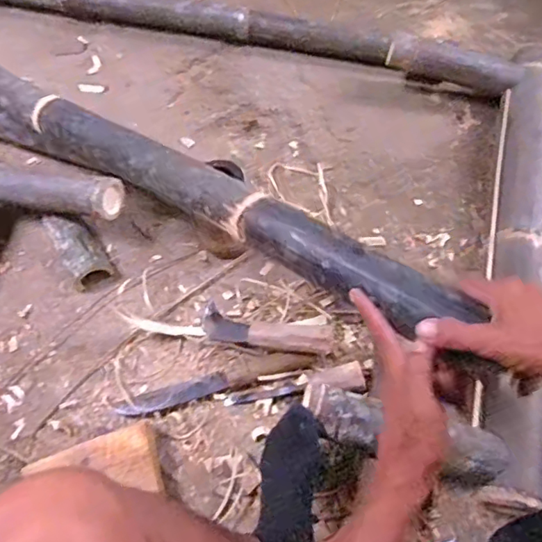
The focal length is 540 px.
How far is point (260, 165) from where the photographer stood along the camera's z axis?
1.041m

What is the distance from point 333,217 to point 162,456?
489mm

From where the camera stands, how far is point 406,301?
1.573 feet

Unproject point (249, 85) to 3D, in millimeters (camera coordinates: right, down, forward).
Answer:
(-42, -382, 1108)

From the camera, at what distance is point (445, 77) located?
1.032 meters

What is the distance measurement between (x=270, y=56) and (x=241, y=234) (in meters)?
0.657

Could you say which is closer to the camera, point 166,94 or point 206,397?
point 206,397

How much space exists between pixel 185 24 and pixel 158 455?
919 mm

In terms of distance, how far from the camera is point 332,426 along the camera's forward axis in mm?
680

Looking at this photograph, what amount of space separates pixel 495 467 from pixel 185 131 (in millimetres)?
809

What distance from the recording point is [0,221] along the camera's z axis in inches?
38.10

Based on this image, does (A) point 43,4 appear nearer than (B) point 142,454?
No

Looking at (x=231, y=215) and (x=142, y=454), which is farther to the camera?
(x=142, y=454)

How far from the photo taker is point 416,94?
3.504 feet

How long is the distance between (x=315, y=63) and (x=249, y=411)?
70.7 cm

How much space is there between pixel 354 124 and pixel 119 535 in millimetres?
888

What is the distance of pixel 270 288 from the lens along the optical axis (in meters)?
0.881

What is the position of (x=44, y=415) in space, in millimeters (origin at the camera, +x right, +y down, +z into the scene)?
(-339, 216, 819)

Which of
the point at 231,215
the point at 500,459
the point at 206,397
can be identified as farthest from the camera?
the point at 206,397

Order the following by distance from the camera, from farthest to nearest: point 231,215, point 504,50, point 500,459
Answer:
1. point 504,50
2. point 500,459
3. point 231,215

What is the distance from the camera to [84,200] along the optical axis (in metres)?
0.894

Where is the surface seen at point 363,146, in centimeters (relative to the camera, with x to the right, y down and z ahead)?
(18.1, -24.0, 103.5)

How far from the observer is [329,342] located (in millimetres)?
783
